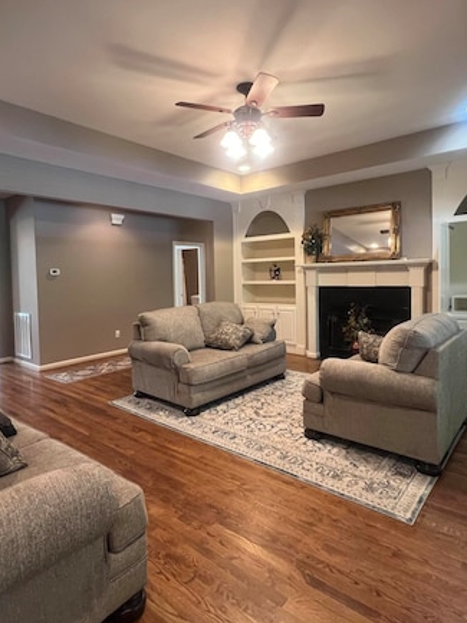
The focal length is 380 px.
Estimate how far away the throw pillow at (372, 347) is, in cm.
287.1
